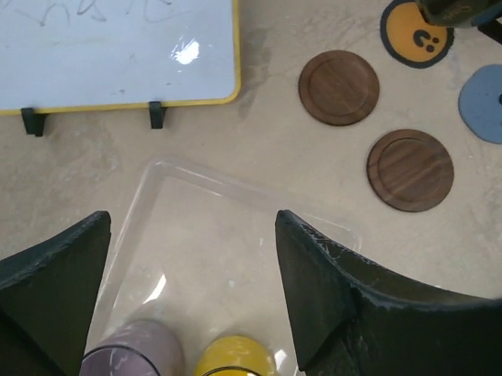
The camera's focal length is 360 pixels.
In order to align with the blue-grey coaster located at [480, 97], should the arm translate left or right?
right
What direction, left or right, puts the gripper in line with the dark brown coaster located at [408, 162]?
right
What's the along-axis gap between the gripper tips and the dark brown coaster located at [408, 162]? Give it in cm.
17.2 centimetres
How far does the hand have to reach forward to get level with the blue-grey coaster located at [480, 97]? Give it in cm.
23.0 centimetres
